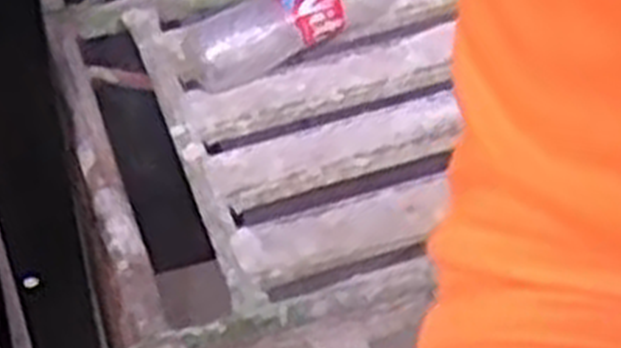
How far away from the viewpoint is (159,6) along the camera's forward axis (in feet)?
5.01

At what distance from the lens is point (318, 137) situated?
1.42 metres

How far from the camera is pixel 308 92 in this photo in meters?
1.49

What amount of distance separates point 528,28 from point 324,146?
1154 mm

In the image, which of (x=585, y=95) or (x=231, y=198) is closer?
(x=585, y=95)

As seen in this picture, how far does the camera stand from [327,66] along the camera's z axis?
1.50 m

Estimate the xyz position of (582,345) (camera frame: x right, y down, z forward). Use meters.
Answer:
(0.061, 0.038, 0.274)

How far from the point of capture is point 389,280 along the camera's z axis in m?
1.34

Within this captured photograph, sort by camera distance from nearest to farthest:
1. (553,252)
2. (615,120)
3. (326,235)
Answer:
(615,120), (553,252), (326,235)

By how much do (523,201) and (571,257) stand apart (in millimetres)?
17

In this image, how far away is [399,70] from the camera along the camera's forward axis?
154.4 centimetres

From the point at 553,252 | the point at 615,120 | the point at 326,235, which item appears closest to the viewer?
the point at 615,120

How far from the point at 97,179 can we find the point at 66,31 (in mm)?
235

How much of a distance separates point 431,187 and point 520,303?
112.9 centimetres

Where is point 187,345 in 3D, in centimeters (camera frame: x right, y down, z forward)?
(-12.7, 17.8, 128.0)

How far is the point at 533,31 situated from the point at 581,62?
0.047 ft

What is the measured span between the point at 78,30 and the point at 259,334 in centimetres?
48.6

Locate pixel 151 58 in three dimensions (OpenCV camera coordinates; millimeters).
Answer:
(-186, -136, 1453)

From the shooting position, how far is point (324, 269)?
1384mm

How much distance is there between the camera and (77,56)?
5.060 feet

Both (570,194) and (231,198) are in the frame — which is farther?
(231,198)

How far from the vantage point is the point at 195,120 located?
4.734 ft

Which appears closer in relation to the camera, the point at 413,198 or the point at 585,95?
the point at 585,95
